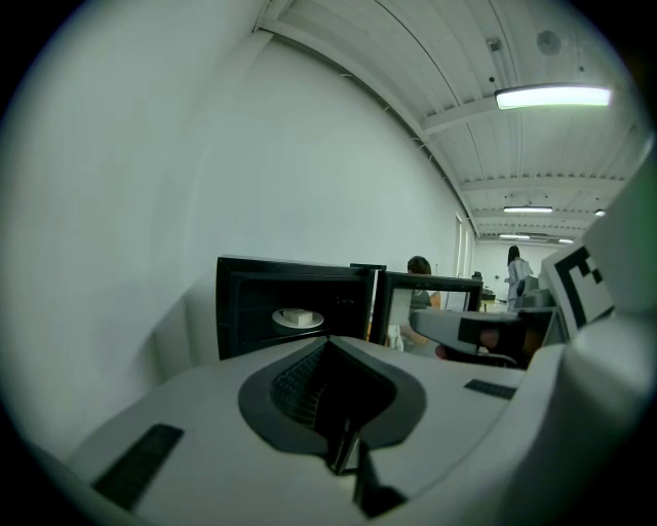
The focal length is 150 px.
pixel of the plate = (280, 320)
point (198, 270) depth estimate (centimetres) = 53.4
